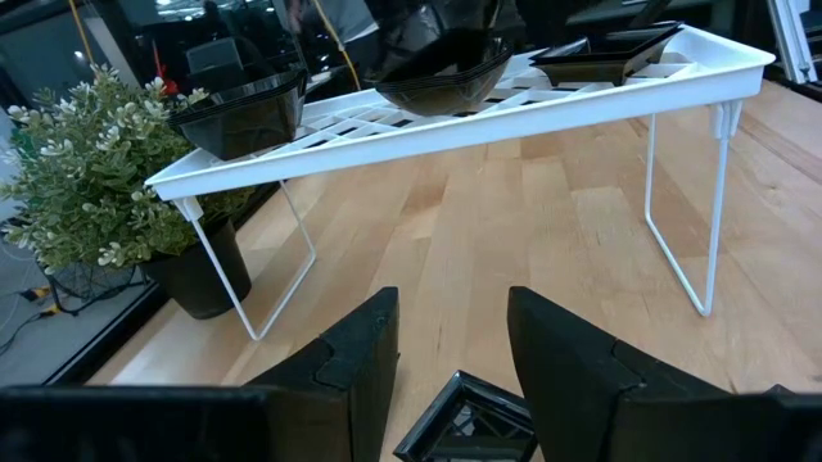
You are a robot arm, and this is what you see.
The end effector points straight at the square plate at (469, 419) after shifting 0.8in right and 4.9in down.
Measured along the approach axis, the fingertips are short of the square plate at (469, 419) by 3.5in.
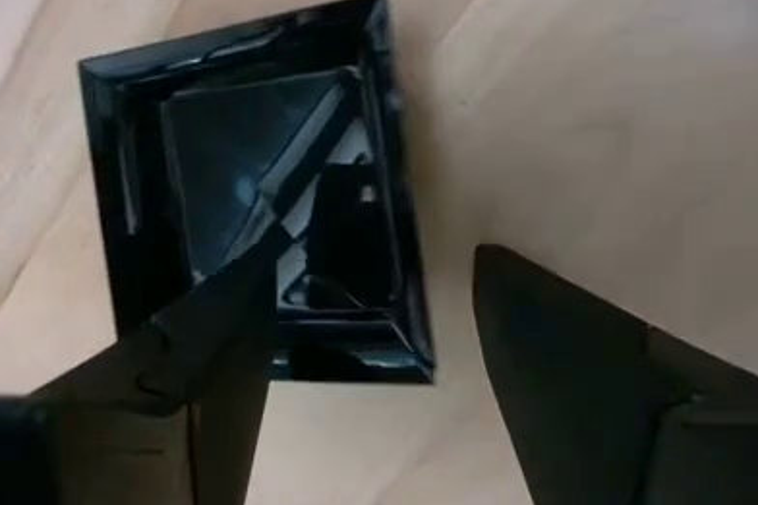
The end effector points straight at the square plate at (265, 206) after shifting 0.6in left and 0.4in up.
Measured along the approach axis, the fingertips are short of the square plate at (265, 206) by 0.4in.
